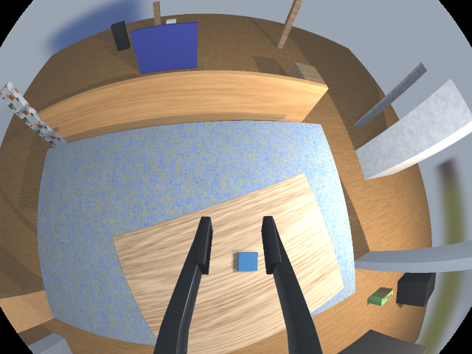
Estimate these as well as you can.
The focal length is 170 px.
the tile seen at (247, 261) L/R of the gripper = right
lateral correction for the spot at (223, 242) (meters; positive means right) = -0.033
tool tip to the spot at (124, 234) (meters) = 0.387
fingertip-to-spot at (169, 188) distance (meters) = 0.337
